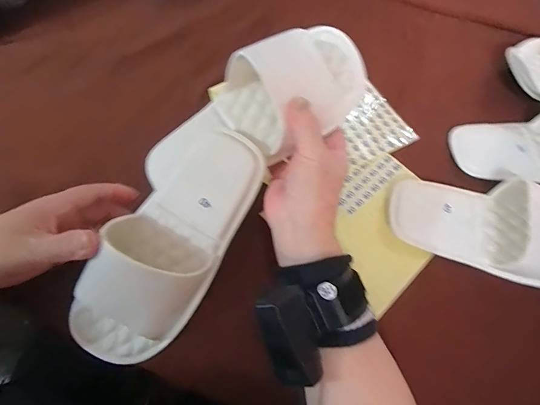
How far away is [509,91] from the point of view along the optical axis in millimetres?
459

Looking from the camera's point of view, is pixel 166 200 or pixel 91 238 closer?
pixel 91 238

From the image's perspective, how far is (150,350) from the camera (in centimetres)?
30.6

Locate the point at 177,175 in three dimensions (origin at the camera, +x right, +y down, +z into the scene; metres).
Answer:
(-0.087, -0.025, 0.318)

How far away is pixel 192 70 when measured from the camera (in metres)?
0.46

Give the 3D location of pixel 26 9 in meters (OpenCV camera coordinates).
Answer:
(-0.355, -0.282, 0.493)

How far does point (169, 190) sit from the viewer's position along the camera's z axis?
1.035ft

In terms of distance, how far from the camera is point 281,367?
0.23 m

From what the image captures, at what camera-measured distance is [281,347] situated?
23.4 cm

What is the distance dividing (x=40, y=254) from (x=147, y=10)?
1.344 ft

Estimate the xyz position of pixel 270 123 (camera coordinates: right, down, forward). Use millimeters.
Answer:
(0, -75, 325)

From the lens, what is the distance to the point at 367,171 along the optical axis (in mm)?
397

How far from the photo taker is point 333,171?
27.1 centimetres

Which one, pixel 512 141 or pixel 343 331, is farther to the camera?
pixel 512 141

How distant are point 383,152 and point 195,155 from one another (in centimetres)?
22.8

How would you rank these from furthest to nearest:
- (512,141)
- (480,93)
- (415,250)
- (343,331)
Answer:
(480,93) > (512,141) > (415,250) > (343,331)

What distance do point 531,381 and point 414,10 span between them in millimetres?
516

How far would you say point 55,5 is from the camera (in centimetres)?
51.0

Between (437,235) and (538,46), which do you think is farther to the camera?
(538,46)

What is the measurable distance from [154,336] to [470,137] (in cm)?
41.7

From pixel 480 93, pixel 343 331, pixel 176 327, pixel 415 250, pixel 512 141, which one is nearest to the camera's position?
pixel 343 331

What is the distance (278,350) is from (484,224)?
27.2cm

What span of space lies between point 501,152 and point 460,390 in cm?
27.0
